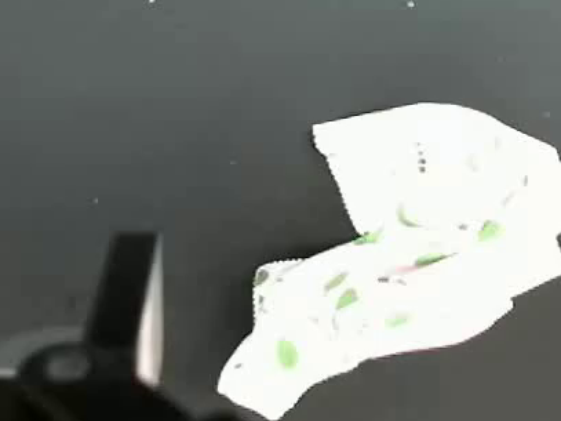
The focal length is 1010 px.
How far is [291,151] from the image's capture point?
48.4 centimetres

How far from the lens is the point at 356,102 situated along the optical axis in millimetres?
483

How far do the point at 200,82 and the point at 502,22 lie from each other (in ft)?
0.49

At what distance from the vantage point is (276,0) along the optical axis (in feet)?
1.50

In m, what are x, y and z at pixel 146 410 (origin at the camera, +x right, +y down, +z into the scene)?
(-0.014, 0.021, 0.108)

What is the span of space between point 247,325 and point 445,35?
0.17 m

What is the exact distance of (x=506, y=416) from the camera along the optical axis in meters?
0.57

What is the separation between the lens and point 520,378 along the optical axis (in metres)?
0.56

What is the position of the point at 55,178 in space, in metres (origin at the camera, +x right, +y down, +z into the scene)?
(-0.103, -0.015, 0.460)

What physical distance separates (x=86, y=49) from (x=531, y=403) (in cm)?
31.4

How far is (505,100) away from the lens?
1.649 feet

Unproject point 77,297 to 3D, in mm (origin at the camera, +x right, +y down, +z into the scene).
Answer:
(-97, 41, 483)

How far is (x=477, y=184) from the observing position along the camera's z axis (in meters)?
0.48

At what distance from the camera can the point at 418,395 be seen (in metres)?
0.55

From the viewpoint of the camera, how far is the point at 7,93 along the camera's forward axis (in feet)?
1.45
